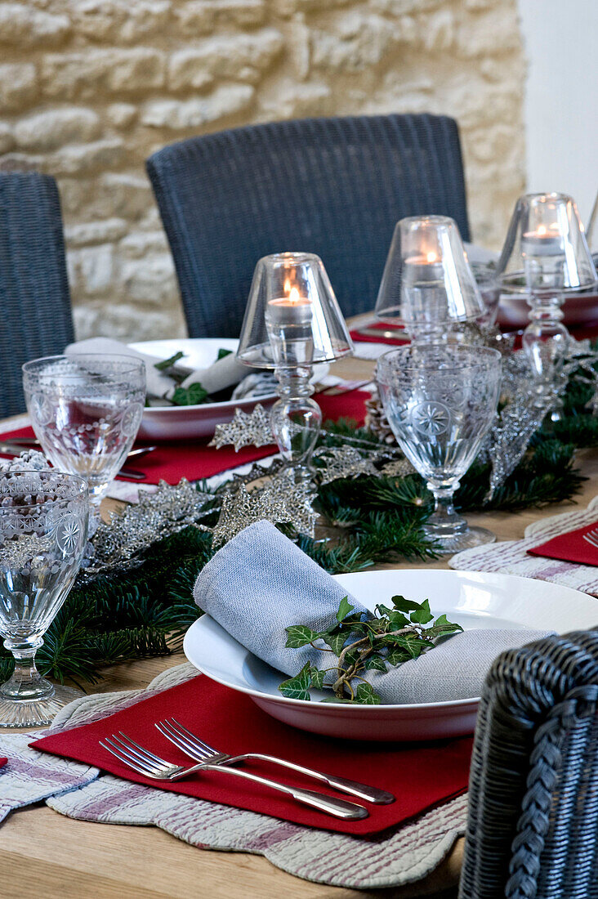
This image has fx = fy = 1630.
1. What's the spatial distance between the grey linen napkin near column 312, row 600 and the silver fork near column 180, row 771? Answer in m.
0.181 m.
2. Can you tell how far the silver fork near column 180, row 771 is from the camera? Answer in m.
1.082 m.
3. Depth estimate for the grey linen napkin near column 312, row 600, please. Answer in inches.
47.3 in.
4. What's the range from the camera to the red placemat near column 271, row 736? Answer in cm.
112.2 cm.
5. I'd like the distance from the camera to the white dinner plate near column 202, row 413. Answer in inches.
72.0 in.
